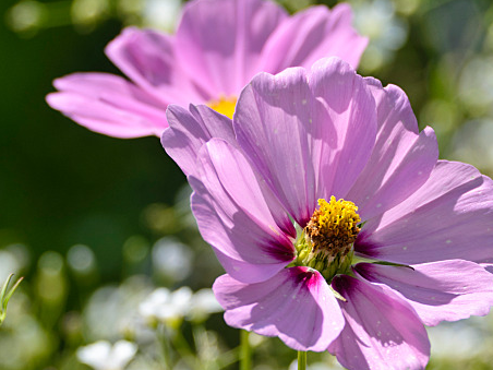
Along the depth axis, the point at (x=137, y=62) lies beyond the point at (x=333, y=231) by 0.046 meters.
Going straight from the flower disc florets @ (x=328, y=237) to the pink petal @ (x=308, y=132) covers 0.021 meters.
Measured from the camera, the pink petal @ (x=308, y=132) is 0.280 meters away.
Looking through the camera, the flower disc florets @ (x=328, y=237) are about 0.284 meters away.
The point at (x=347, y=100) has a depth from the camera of 0.279 meters.
